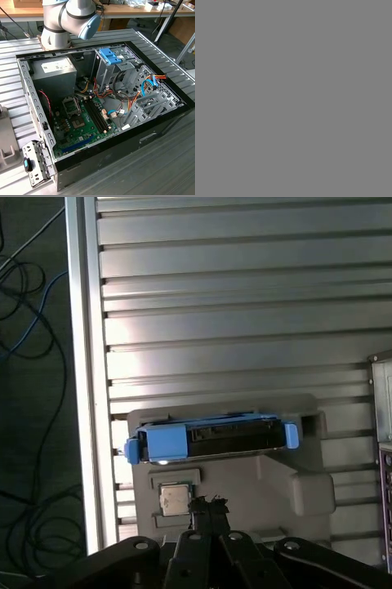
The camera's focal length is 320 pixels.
**How much farther from the camera is the square chip at (x=175, y=500) than the disk at (x=206, y=439)? Use a full sentence.**
Depth-wise, the square chip at (x=175, y=500) exceeds the disk at (x=206, y=439) by 5.1 inches.

**How much farther from the camera is point (x=275, y=305) than point (x=208, y=523)? Use a full sentence.**
Depth-wise, point (x=275, y=305) exceeds point (x=208, y=523) by 9.8 inches.

**How much farther from the camera is point (x=62, y=512) than point (x=254, y=270)? Use a full sentence.**
Depth-wise, point (x=62, y=512) exceeds point (x=254, y=270) by 30.3 inches.

**How much farther from the camera is point (x=60, y=313) than point (x=192, y=214)? Use a full sentence.**
Depth-wise, point (x=60, y=313) exceeds point (x=192, y=214) by 31.3 inches.

**I'd like to know the distance between the holder at (x=308, y=492) and point (x=60, y=313). Use a full sentence.**
Measured in 3D, the distance from the holder at (x=308, y=492) to point (x=60, y=313) is 46.1 inches.

**What is the distance between the camera and the holder at (x=308, y=492)? Use a full sentence.**
The depth at the holder at (x=308, y=492) is 9.1 inches.

**Point (x=11, y=485) — depth? Use a full sentence.**
Point (x=11, y=485) lies at roughly 45.0 inches from the camera.

**How long would a straight line from point (x=275, y=305) to the disk at (x=206, y=439) be? Use a full sentence.**
The distance from point (x=275, y=305) to the disk at (x=206, y=439) is 9.0 inches.

